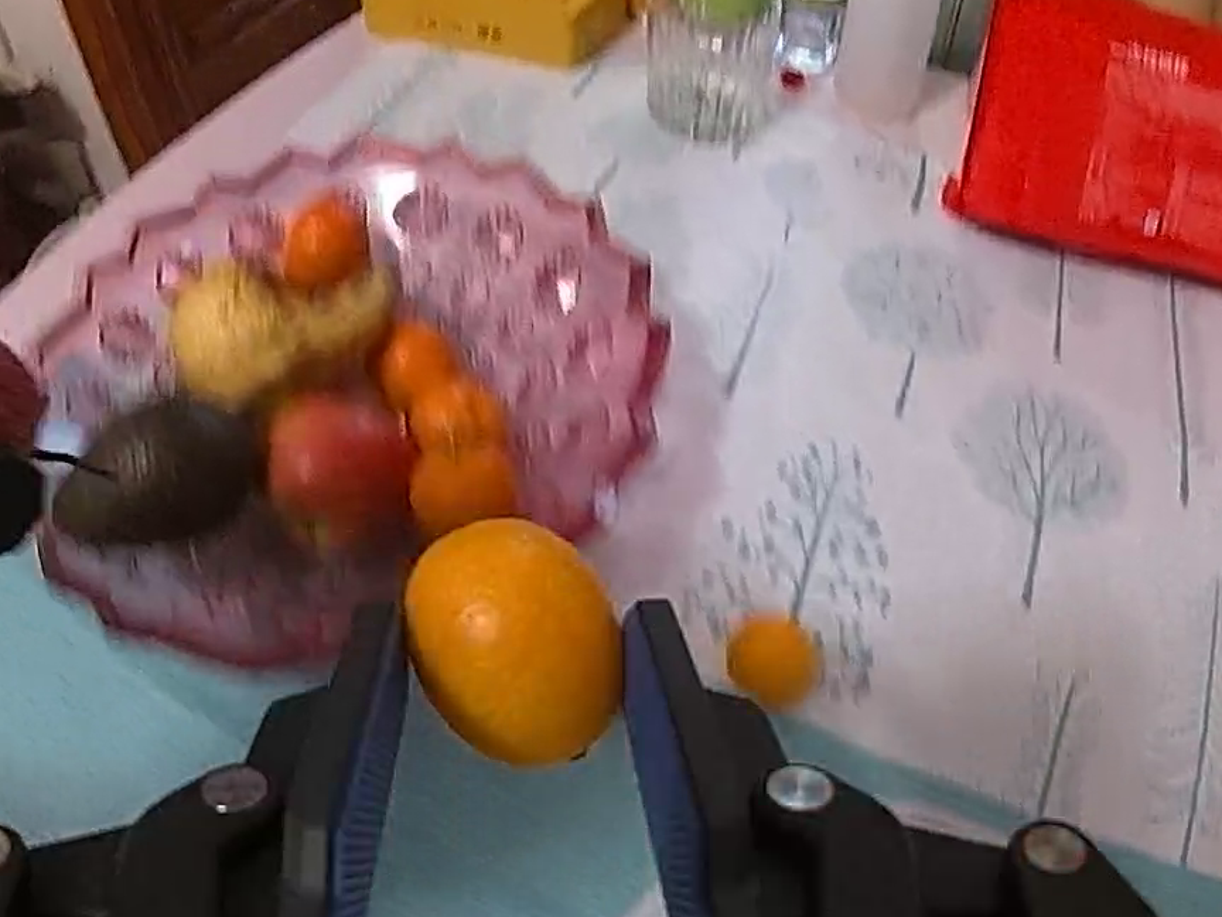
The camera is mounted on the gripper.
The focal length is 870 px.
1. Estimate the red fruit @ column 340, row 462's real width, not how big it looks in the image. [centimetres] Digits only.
5.4
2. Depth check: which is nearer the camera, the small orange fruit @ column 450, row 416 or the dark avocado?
dark avocado
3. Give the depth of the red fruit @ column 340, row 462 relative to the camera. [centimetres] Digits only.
31.4
